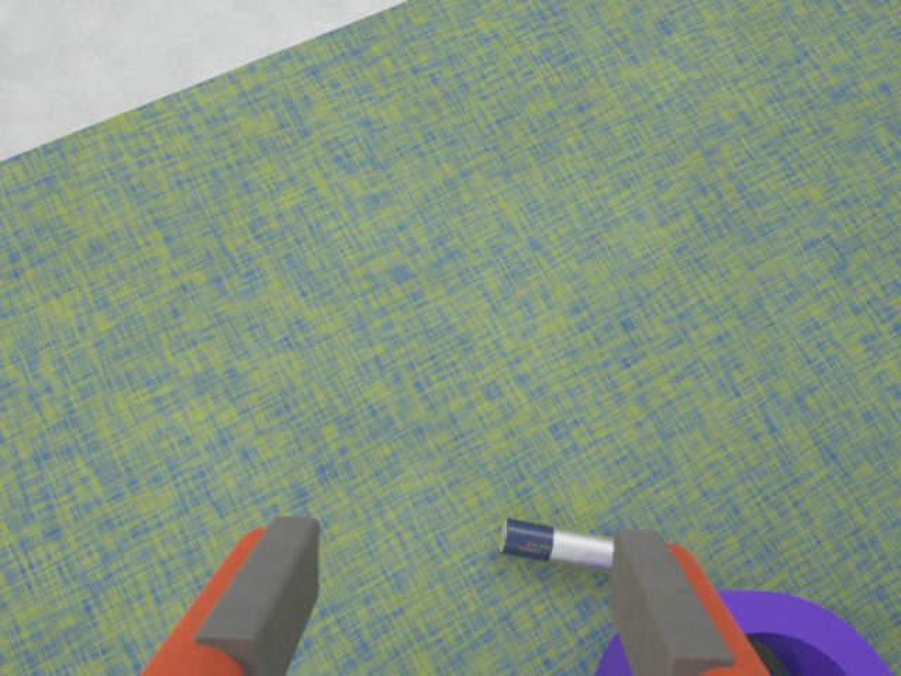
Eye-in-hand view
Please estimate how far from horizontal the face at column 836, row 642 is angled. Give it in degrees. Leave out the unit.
0
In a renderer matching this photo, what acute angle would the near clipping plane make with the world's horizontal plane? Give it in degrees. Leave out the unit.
17
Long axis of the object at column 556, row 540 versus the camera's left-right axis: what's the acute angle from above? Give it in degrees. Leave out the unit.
10
